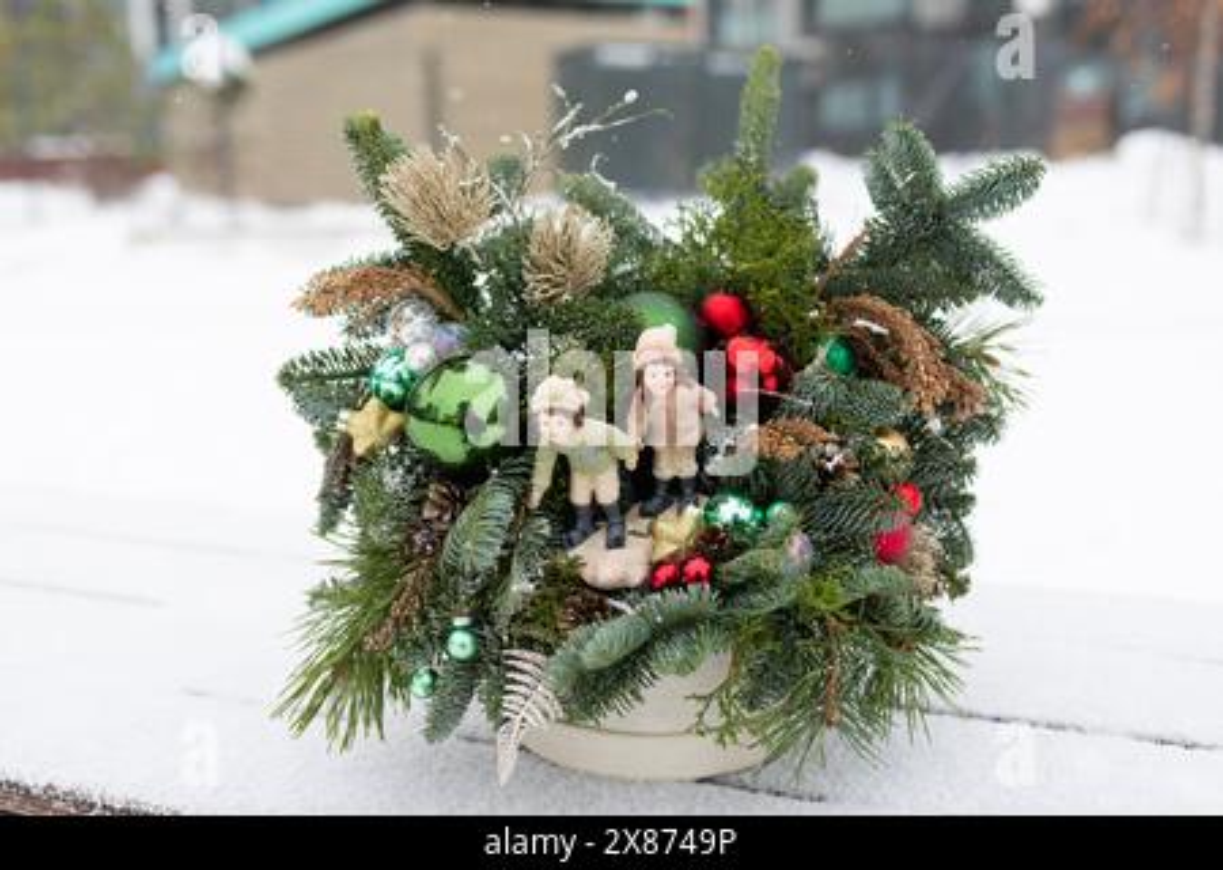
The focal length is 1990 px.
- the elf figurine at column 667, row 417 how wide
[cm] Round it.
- 5 cm
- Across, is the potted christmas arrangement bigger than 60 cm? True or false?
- false
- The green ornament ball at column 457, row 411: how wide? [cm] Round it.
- 6 cm
